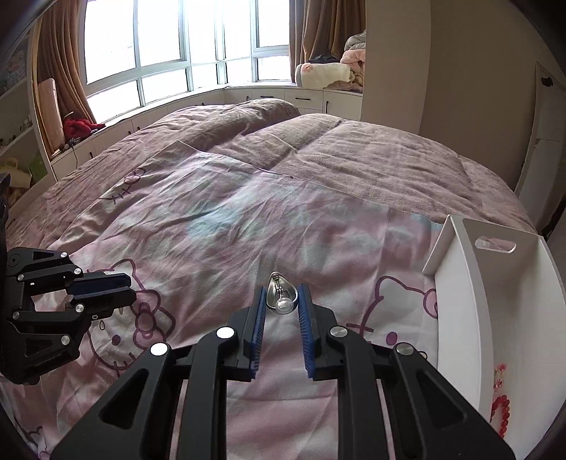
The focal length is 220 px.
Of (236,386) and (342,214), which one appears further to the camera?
(342,214)

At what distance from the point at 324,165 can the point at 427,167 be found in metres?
0.285

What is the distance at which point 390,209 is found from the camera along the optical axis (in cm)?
33.1

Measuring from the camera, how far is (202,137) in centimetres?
51.1

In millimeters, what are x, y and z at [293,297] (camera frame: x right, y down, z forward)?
(6, 35, 121)

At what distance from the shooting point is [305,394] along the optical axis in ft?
0.541

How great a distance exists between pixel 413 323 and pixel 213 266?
0.817ft

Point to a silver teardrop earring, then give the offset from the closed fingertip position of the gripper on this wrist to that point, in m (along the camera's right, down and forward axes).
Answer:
(281, 295), offset (-0.002, -0.001, -0.006)

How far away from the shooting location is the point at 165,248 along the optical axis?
0.908 feet

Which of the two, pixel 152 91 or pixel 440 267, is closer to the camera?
pixel 440 267

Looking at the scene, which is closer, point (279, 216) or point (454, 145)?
point (279, 216)

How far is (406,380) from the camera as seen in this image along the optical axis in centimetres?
5.1

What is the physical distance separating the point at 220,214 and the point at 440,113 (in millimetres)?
1371

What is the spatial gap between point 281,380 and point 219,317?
0.097 metres

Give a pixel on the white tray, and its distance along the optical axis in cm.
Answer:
(460, 283), 15.7 cm

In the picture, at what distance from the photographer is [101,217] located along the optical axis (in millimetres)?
310

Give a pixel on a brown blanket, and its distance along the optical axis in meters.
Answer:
[354,159], 0.481 meters

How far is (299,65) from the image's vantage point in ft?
4.581

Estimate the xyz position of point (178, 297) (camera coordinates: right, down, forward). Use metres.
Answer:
(-0.125, 0.074, 0.232)

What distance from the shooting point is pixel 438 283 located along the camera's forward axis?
22.0 cm
